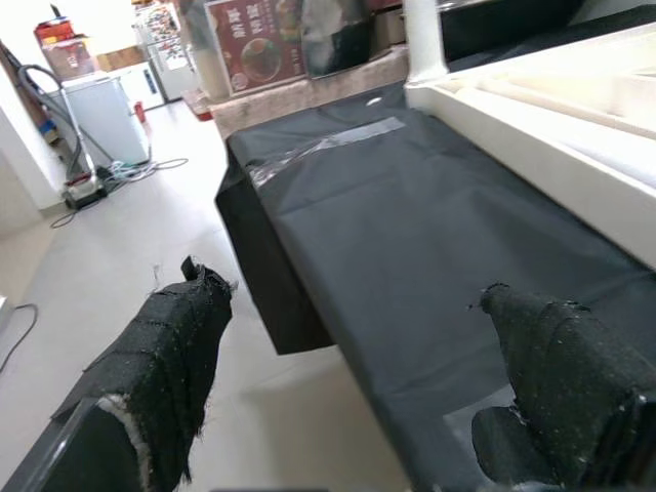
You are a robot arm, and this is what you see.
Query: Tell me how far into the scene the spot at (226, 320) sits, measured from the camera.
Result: 104 millimeters
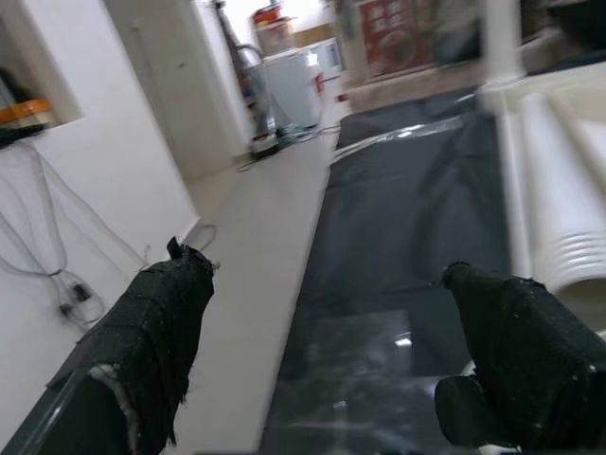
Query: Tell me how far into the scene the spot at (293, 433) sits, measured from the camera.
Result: 181 millimeters
